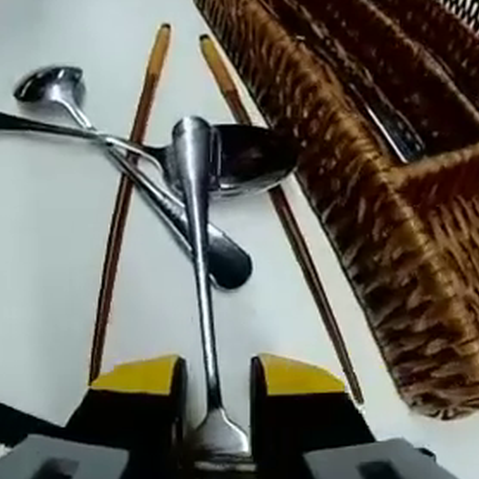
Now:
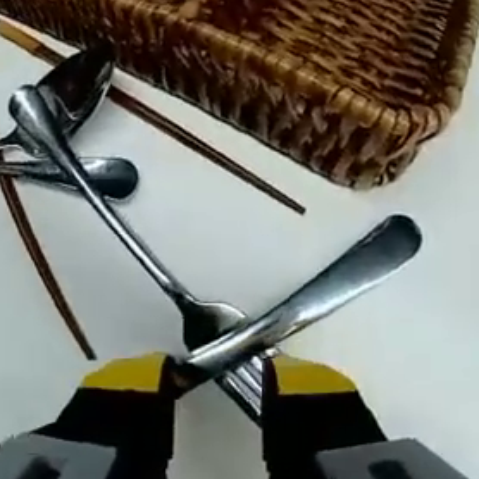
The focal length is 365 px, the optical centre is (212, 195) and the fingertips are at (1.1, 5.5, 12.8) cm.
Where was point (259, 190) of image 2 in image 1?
[338, 359]
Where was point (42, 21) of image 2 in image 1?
[248, 72]
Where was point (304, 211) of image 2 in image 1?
[361, 402]
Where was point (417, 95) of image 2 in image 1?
out of view
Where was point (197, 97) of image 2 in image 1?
[344, 248]
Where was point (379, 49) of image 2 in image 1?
out of view
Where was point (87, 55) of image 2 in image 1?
[277, 142]
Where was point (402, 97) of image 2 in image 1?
out of view
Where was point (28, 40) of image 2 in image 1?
[225, 77]
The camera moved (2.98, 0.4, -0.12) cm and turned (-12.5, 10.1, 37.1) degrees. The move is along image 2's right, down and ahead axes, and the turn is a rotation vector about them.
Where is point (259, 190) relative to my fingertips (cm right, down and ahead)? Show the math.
Match in image 1: (338, 359)
Lens distortion: too large to triangulate
Estimated depth ≈ 15.0 cm
Right of the camera = (x − centre x) × depth ÷ focal length = (259 − 212) × 15.0 ÷ 365 = 1.9 cm
Down from the camera = (y − centre y) × depth ÷ focal length = (190 − 195) × 15.0 ÷ 365 = -0.2 cm
Offset = (right, down, depth) − fingertips = (1.9, -0.2, 15.0) − (1.1, 5.5, 12.8) = (0.8, -5.7, 2.2) cm
Is that point where the fingertips would close? no
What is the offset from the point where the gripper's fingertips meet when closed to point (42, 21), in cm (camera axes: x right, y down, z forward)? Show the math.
Match in image 1: (248, 72)
Lens distortion: too large to triangulate
Estimated depth ≈ 18.1 cm
Right of the camera ≈ -10.1 cm
Down from the camera ≈ -10.3 cm
Offset = (right, down, depth) − fingertips = (-10.1, -10.3, 18.1) − (1.1, 5.5, 12.8) = (-11.2, -15.8, 5.3) cm
Is that point where the fingertips would close? no
